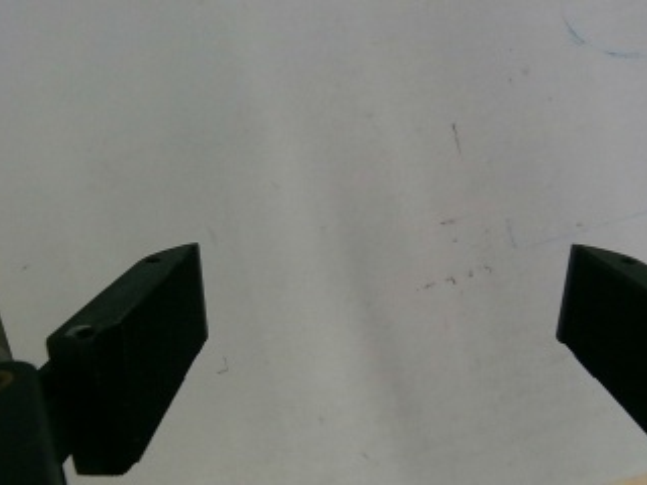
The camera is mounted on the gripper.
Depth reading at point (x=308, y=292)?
21.1 cm
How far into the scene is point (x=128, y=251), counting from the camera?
21.6 cm
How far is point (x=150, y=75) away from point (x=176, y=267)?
15.9 cm
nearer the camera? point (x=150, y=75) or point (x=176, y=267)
point (x=176, y=267)
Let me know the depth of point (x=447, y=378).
20.8 cm
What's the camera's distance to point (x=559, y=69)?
20.1 cm
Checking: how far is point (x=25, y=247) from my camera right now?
22.0 cm
